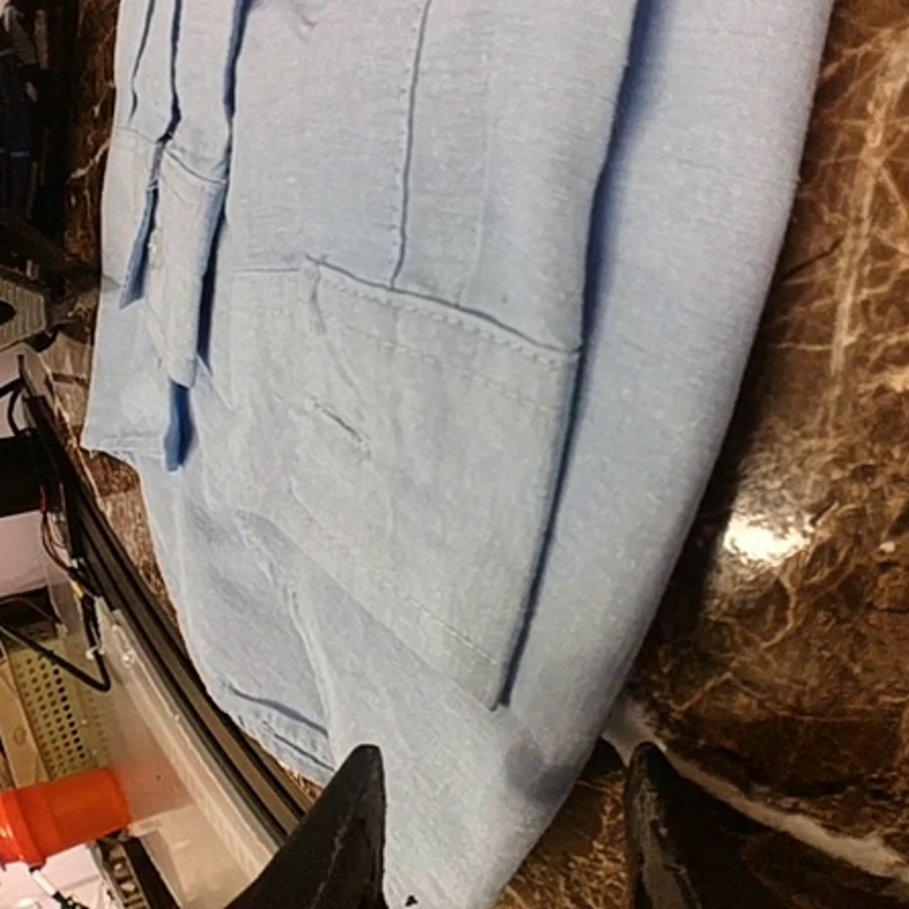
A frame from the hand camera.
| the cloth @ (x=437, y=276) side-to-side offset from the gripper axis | 10 millimeters left |
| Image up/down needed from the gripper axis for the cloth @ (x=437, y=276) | Up |
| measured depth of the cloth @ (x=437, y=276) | 103 millimeters |
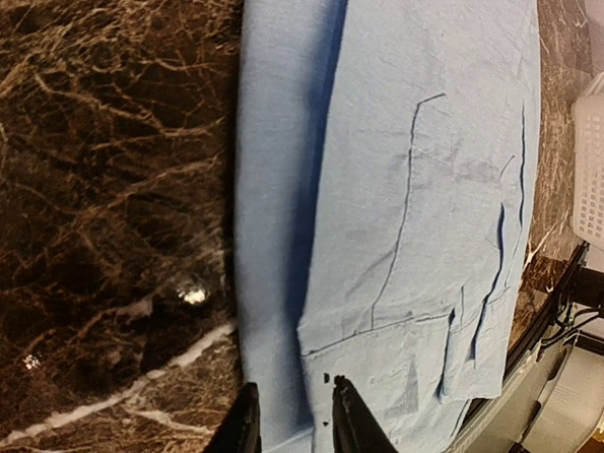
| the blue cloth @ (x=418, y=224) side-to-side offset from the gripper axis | 59 millimeters right |
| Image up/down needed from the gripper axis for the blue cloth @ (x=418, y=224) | Up |
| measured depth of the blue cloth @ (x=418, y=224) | 159 millimeters |
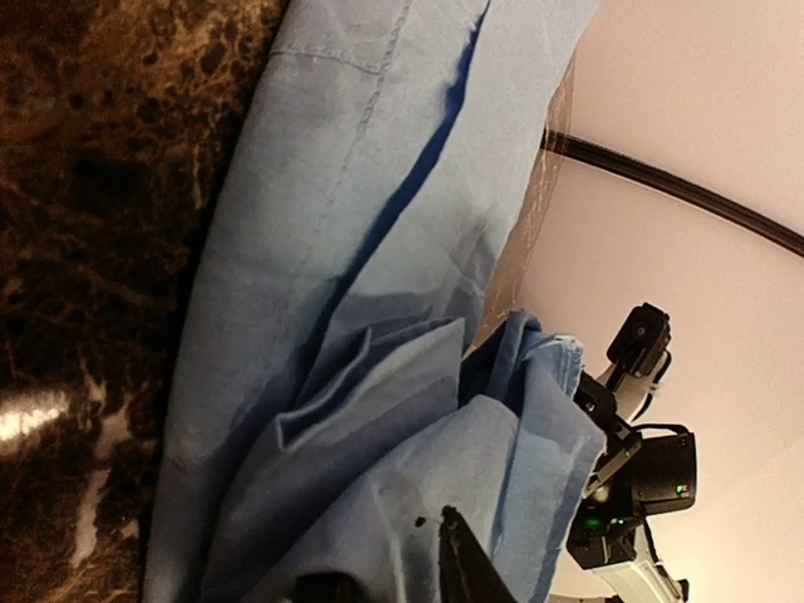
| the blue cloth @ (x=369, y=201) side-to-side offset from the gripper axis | 8 millimeters left |
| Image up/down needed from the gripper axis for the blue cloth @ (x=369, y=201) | Up |
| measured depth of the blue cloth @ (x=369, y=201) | 98 millimeters |
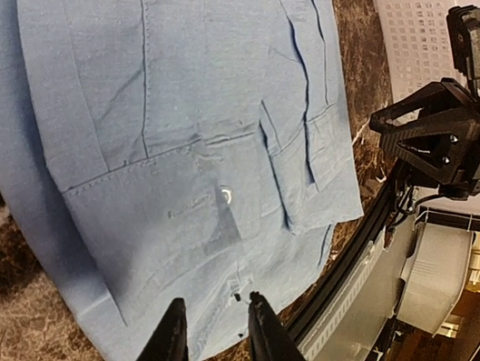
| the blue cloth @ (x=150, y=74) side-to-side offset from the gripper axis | 28 millimeters left |
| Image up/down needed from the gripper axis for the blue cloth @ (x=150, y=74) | Up |
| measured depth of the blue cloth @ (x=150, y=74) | 122 millimeters |
